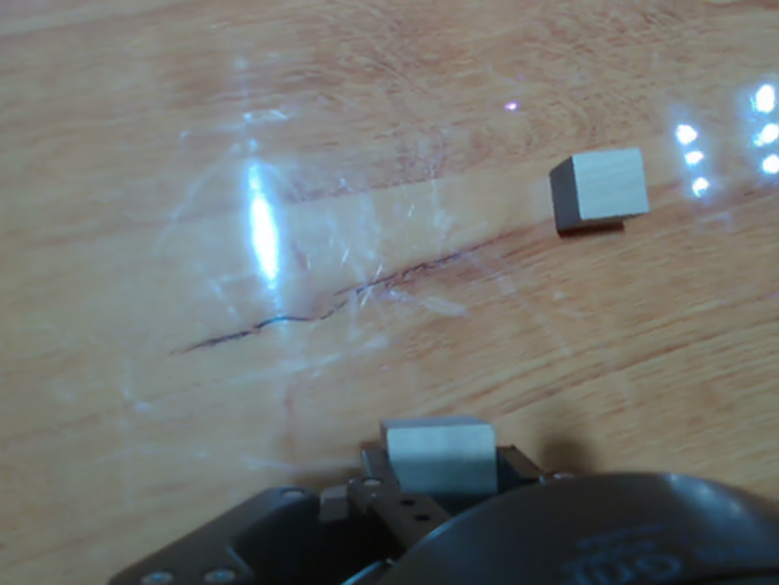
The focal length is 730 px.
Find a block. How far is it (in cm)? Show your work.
Location: (598, 184)
Opposite edges: (594, 153), (603, 224)
Span in pixels = sqrt((603 - 594)^2 + (224 - 153)^2) = 72 px
True span ≈ 3.1 cm
Depth = focal length * true span / span in pixels = 730 * 3.1 / 72 = 31.4 cm
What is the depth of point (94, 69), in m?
0.34
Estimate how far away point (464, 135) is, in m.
0.35
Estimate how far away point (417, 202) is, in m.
0.35
